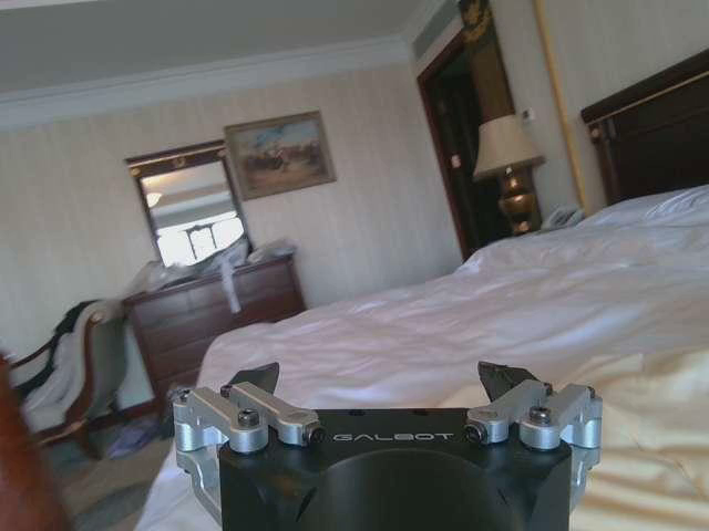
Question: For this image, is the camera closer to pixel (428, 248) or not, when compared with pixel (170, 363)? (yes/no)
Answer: No.

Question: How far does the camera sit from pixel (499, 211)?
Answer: Approximately 12.6 ft.

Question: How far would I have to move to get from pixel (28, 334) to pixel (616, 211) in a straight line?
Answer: Approximately 12.4 ft.

